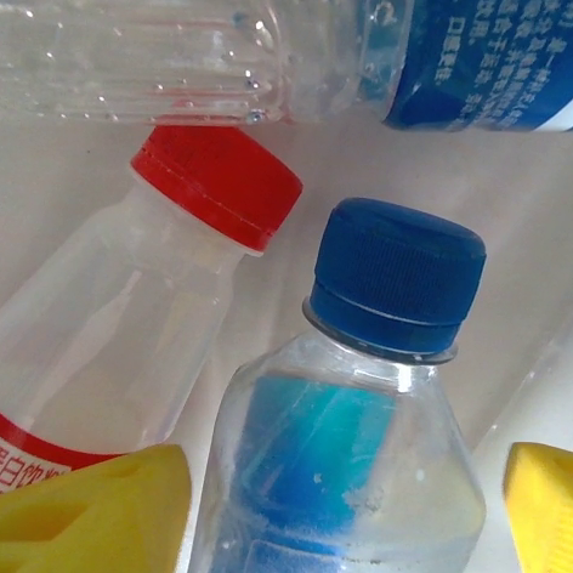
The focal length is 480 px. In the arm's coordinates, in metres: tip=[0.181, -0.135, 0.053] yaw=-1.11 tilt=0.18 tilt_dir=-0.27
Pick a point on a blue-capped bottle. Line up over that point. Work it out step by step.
Blue-capped bottle: pixel (341, 480)
Where the gripper would land: (346, 468)
Gap right in the image: about -0.002 m
Gap up in the image: about 0.001 m
Image right, in the arm's axes = (cos(yaw), sin(yaw)) = (cos(-1.11), sin(-1.11)) = (0.445, -0.896)
Image up, in the arm's axes = (-sin(yaw), cos(yaw)) = (0.896, 0.445)
Move = gap right * image right + gap up * image up = -0.002 * (0.445, -0.896) + 0.001 * (0.896, 0.445) = (0.000, 0.002) m
Target = tip + move = (0.181, -0.135) + (0.000, 0.002) = (0.181, -0.133) m
Distance to move = sqrt(0.000^2 + 0.002^2) = 0.002 m
Lined up before moving (within 0.02 m)? 0.002 < 0.02, so yes
